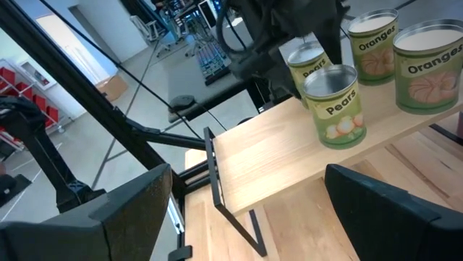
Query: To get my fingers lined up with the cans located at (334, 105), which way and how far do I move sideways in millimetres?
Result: 119 to the right
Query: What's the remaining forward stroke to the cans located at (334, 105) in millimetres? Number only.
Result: 189
